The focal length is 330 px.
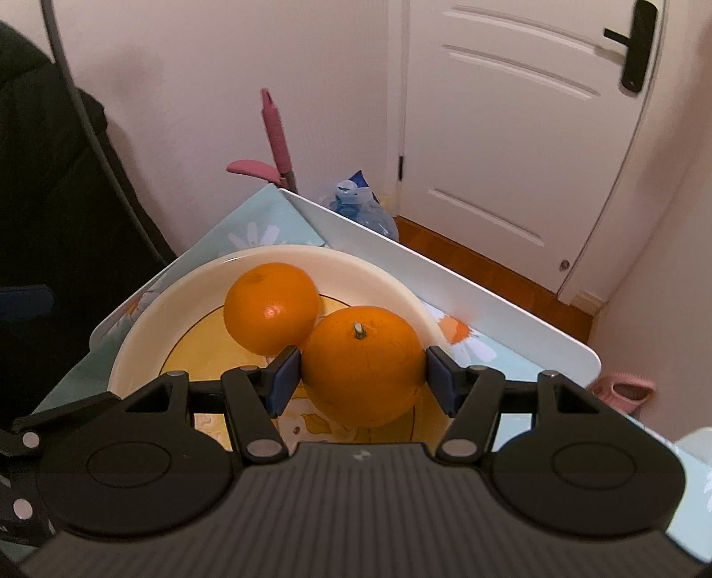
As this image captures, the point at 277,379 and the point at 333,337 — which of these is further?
the point at 333,337

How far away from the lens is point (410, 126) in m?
1.142

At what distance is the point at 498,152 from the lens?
0.988 metres

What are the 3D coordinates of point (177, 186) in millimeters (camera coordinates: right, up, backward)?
(-408, 195, -648)

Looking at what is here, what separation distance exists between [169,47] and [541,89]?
0.951 m

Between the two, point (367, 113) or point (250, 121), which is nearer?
point (250, 121)

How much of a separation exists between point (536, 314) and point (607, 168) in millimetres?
609

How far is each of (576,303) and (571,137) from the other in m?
0.668

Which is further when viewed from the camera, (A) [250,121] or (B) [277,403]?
(A) [250,121]

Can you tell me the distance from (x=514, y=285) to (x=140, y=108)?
1328mm

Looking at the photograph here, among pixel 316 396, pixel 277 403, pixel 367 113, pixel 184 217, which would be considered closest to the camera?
pixel 277 403

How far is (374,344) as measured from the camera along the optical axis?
0.411 feet

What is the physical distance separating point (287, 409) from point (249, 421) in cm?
12.1

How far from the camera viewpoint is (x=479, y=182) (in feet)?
3.648

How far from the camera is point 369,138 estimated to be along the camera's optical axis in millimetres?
1149

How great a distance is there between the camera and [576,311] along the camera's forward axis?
112.1cm

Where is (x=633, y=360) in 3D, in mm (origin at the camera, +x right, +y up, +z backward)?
(669, -213, -581)

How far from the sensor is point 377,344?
12.5cm

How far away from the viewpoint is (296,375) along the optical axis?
126 mm

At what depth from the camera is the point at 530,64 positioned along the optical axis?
722 millimetres

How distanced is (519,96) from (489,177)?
0.326 meters

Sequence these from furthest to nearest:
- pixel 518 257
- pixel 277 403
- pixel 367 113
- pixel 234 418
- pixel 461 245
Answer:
pixel 461 245 > pixel 518 257 > pixel 367 113 > pixel 277 403 > pixel 234 418

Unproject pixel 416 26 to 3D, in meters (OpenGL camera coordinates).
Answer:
(0.186, 0.805, -0.849)
